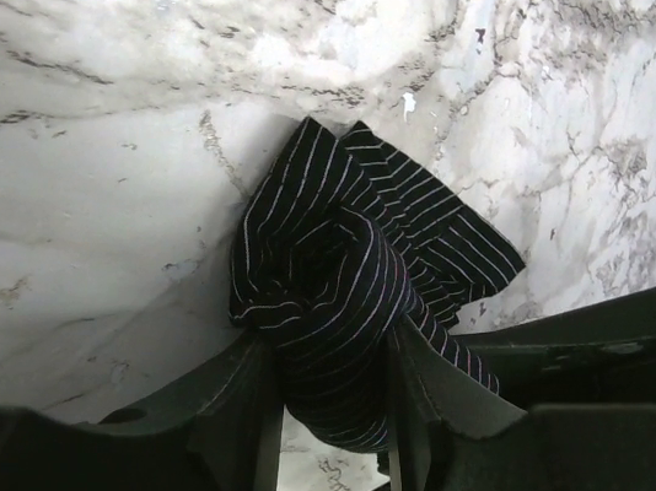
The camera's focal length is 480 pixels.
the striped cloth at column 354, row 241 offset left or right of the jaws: Right by 0.6 centimeters
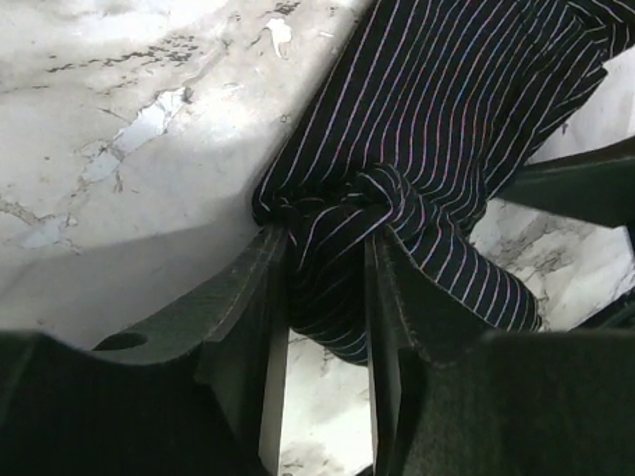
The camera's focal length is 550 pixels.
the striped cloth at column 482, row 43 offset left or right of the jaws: Right by 4.9 centimeters
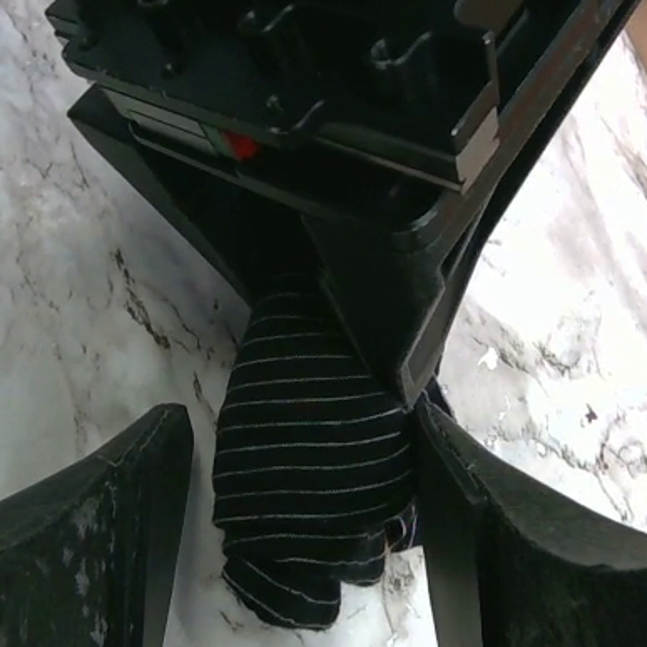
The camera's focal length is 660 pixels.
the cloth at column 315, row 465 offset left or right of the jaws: Right by 0.3 centimeters
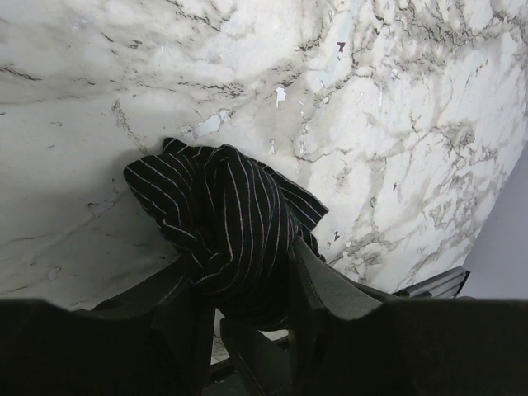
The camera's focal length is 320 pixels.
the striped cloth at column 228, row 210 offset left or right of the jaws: Left by 0.8 centimeters
